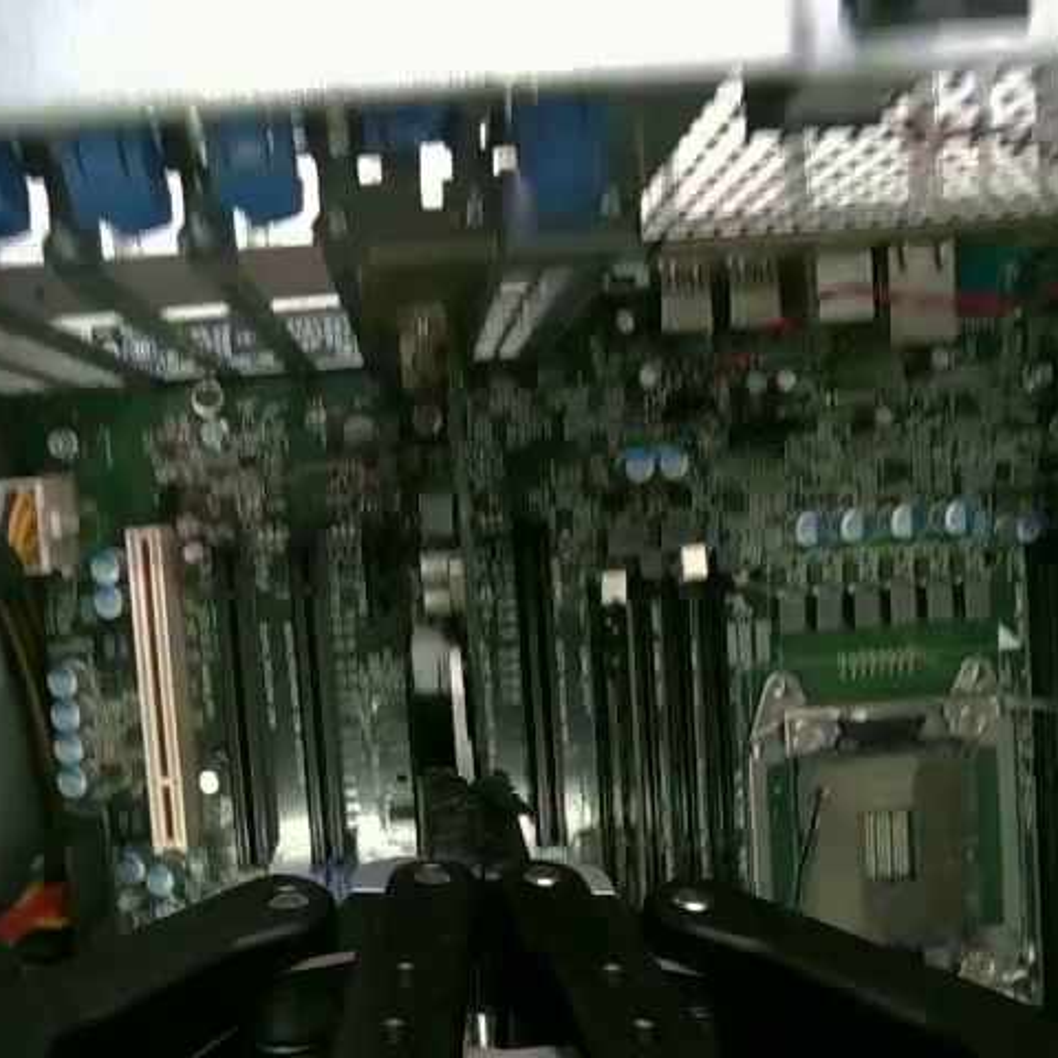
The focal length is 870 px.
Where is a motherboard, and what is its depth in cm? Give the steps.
Location: (693, 560)
Endpoints: (48, 685), (1035, 614)
Size in the image = √((1035 − 48)² + (685 − 614)²) = 990 px
Real size ≈ 27.4 cm
Depth = focal length × real size ÷ size in the image = 870 × 27.4 ÷ 990 = 24.1 cm
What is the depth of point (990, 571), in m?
0.241
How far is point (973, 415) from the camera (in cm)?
24.0
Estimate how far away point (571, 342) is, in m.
0.237
